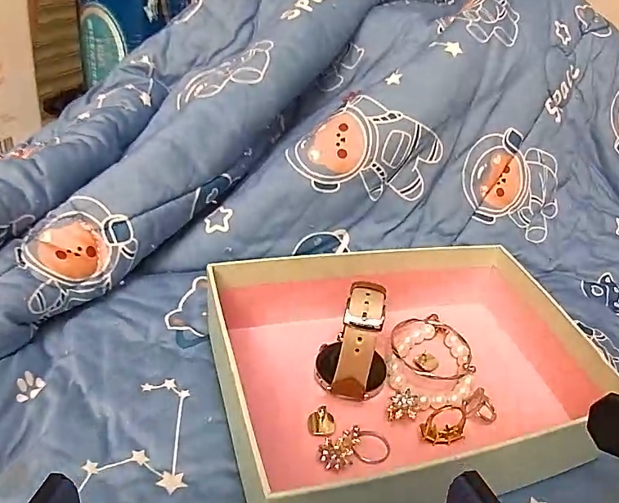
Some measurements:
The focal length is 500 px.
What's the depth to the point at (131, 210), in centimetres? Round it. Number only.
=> 30
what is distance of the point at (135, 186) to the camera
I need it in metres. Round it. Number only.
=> 0.30
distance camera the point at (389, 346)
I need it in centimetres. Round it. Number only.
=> 29
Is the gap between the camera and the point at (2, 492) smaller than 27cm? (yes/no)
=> yes
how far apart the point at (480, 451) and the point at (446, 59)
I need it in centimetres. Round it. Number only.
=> 29
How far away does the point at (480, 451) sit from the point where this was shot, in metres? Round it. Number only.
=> 0.18
